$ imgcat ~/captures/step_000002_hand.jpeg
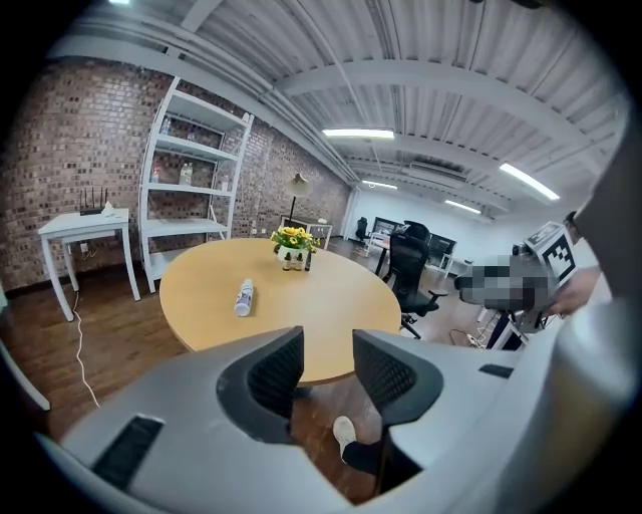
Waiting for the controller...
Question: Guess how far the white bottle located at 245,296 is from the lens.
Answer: Depth: 0.36 m.

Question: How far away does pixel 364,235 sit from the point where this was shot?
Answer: Pixel 364,235 sits about 5.61 m away.

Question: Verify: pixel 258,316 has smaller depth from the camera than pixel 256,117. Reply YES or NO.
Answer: YES.

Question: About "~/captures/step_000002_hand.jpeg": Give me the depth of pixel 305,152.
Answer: Pixel 305,152 sits about 3.22 m away.

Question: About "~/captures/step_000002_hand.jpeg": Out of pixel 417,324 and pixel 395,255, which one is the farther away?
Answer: pixel 417,324

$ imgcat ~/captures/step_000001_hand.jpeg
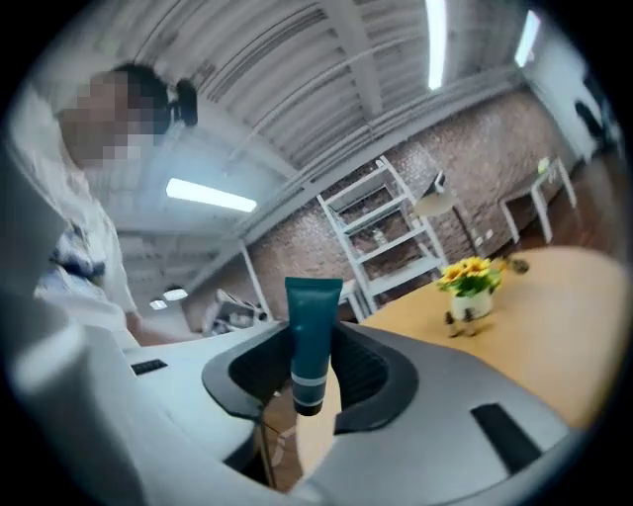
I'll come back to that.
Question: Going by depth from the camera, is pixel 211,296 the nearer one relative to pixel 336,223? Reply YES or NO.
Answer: NO.

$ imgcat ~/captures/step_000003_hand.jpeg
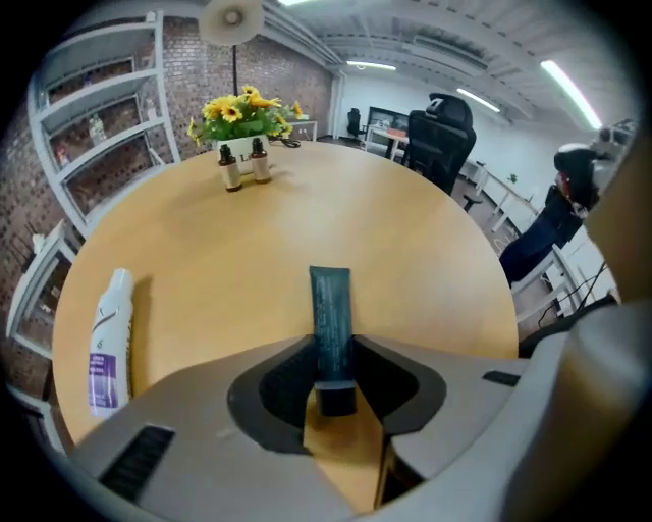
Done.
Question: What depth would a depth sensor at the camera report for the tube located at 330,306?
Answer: Looks like 0.11 m.

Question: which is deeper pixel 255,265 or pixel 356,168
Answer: Pixel 356,168 is more distant.

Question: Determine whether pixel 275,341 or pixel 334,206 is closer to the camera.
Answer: It looks like pixel 275,341 is nearer.

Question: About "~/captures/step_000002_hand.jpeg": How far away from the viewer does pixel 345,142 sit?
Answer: 3.02 m or so.

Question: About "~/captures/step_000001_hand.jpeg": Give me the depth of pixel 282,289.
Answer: Somewhere near 2.99 m.

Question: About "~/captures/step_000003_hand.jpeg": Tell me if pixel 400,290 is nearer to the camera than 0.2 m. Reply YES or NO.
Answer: YES.

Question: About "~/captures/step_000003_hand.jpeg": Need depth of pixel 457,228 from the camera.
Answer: About 0.25 m from the camera.

